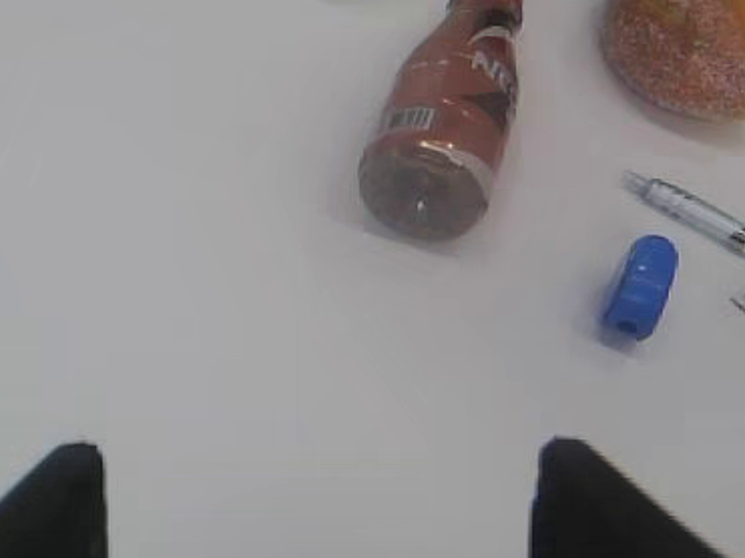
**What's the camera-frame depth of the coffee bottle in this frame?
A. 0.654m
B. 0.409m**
B

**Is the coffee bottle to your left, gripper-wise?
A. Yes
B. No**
B

